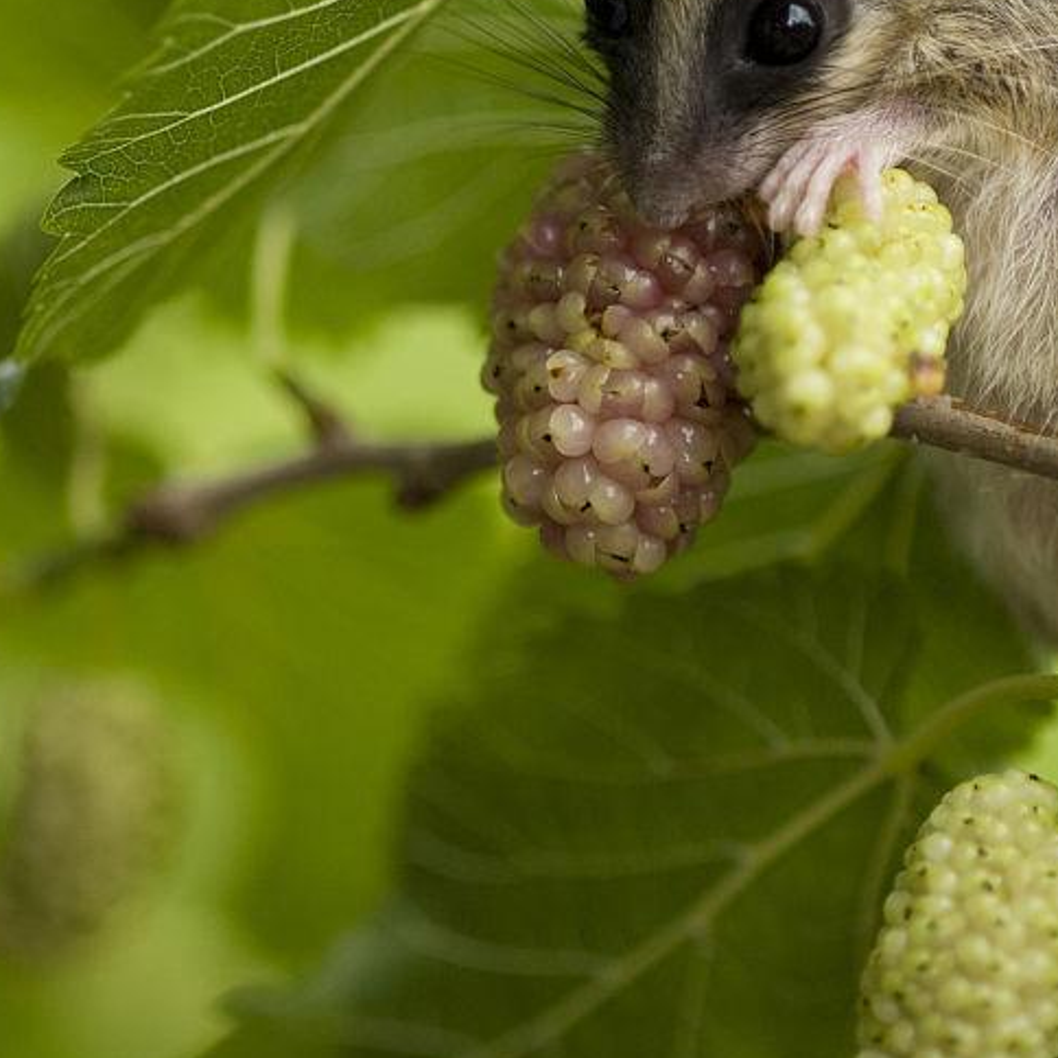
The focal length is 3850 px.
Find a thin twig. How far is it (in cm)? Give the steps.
Pixel: (276, 479)
Edges: (27, 571), (495, 440)
Apparent span = sqrt((495 - 27)^2 + (571 - 440)^2) = 486 px
Actual span ≈ 3.4 cm
Depth = focal length * actual span / apparent span = 3850 * 3.4 / 486 = 26.9 cm
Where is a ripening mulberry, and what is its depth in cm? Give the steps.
Pixel: (617, 370)
Edges: (608, 169), (617, 575)
Apparent span = sqrt((617 - 608)^2 + (575 - 169)^2) = 406 px
Actual span ≈ 2.1 cm
Depth = focal length * actual span / apparent span = 3850 * 2.1 / 406 = 19.9 cm
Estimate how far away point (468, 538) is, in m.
0.297
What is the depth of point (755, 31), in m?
0.233
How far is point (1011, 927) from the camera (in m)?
0.188
